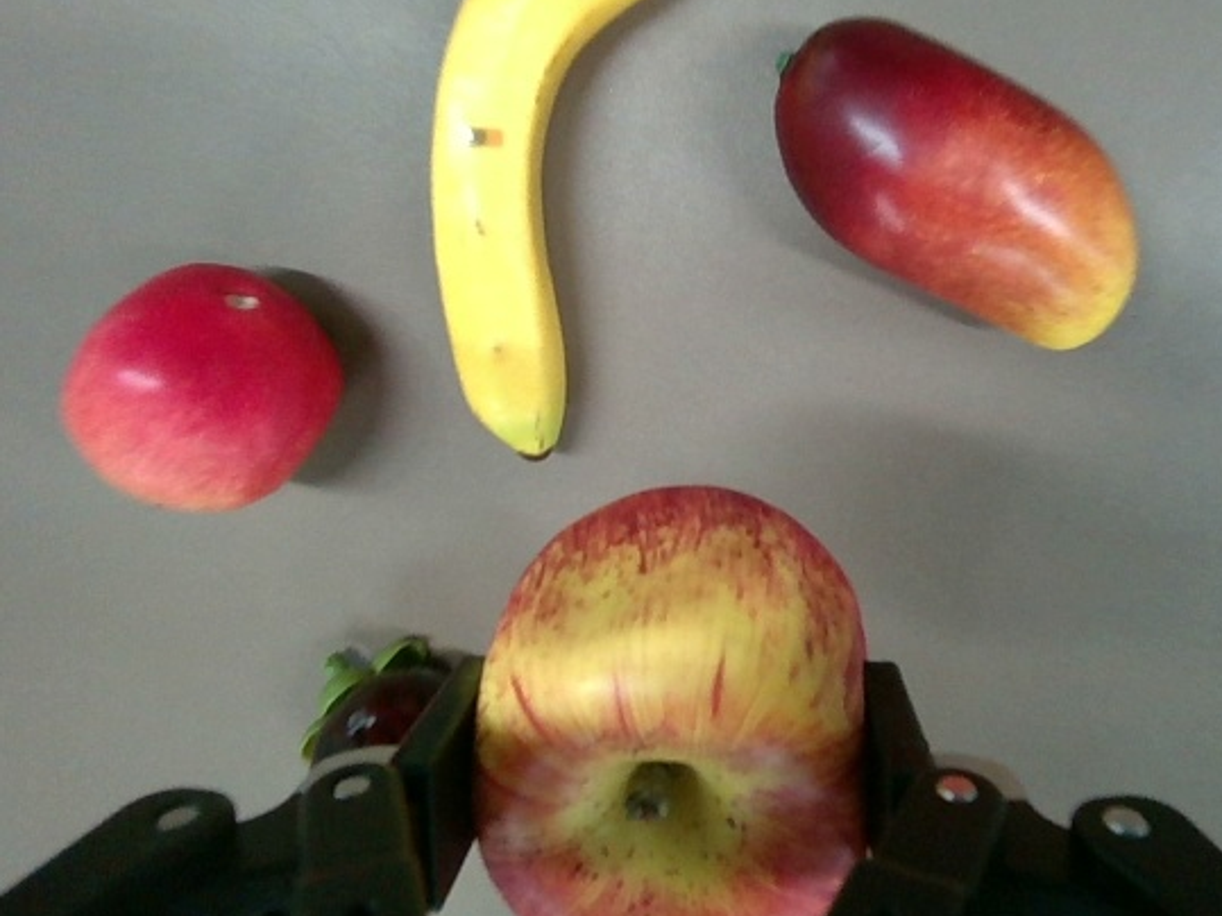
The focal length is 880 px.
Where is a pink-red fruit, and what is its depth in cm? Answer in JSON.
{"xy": [202, 386], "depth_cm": 25.9}
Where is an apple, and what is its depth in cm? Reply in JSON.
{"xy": [672, 710], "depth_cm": 12.1}
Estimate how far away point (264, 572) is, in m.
0.343
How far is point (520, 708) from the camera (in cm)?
12.5
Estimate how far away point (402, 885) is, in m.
0.087
